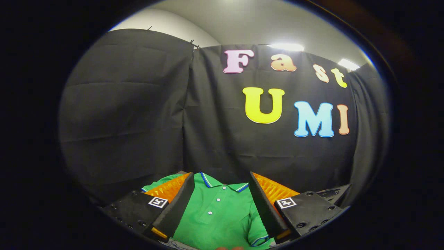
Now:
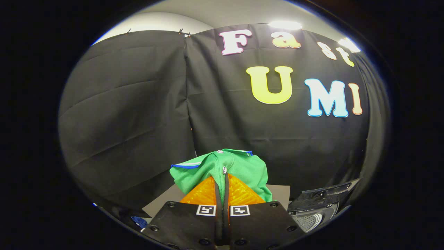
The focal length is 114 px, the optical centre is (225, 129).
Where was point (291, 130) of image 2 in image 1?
[278, 148]
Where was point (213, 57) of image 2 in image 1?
[215, 74]
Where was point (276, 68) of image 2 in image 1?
[269, 90]
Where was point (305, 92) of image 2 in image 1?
[293, 114]
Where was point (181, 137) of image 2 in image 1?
[171, 144]
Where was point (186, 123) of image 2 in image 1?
[179, 132]
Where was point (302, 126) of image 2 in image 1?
[288, 145]
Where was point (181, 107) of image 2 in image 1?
[177, 115]
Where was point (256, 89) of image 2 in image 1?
[249, 108]
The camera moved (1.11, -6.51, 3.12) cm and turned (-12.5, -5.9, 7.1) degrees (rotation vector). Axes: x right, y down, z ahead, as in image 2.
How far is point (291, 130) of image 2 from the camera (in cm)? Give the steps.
Match in image 1: (278, 148)
Lens distortion: too large to triangulate
Estimated depth ≈ 69.2 cm
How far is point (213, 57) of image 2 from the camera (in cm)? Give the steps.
Match in image 1: (215, 74)
Lens distortion: too large to triangulate
Estimated depth ≈ 68.2 cm
